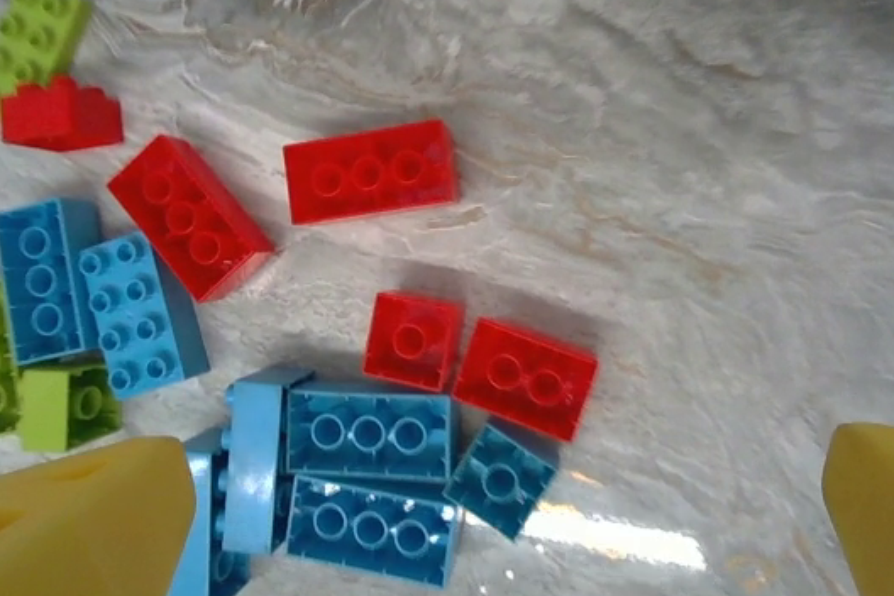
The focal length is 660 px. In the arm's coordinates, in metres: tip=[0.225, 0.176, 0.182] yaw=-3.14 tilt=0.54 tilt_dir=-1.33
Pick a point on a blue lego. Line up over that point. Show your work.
Blue lego: pixel (137, 303)
Spot straight below the gripper: (562, 342)
Error right in the image ~ -0.169 m
Error up in the image ~ 0.015 m
Image right, in the arm's axes = (cos(yaw), sin(yaw)) = (cos(-3.14), sin(-3.14)) = (-1.000, -0.002)
Image up, in the arm's axes = (-sin(yaw), cos(yaw)) = (0.002, -1.000)
Move = error right * image right + error up * image up = -0.169 * (-1.000, -0.002) + 0.015 * (0.002, -1.000) = (0.169, -0.015) m
Goal = tip + move = (0.225, 0.176) + (0.169, -0.015) = (0.394, 0.161) m
Distance to move = sqrt(0.169**2 + (-0.015)**2) = 0.170 m
Lined up before the move (within 0.02 m)? 0.170 >= 0.02, so no
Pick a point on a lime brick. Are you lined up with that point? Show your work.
Lime brick: pixel (41, 29)
Spot straight below the gripper: (562, 342)
Error right in the image ~ -0.222 m
Error up in the image ~ 0.133 m
Image right, in the arm's axes = (cos(yaw), sin(yaw)) = (cos(-3.14), sin(-3.14)) = (-1.000, -0.002)
Image up, in the arm's axes = (-sin(yaw), cos(yaw)) = (0.002, -1.000)
Move = error right * image right + error up * image up = -0.222 * (-1.000, -0.002) + 0.133 * (0.002, -1.000) = (0.222, -0.133) m
Goal = tip + move = (0.225, 0.176) + (0.222, -0.133) = (0.447, 0.043) m
Distance to move = sqrt(0.222**2 + (-0.133)**2) = 0.259 m
Lined up (within 0.02 m)? 0.259 >= 0.02, so no
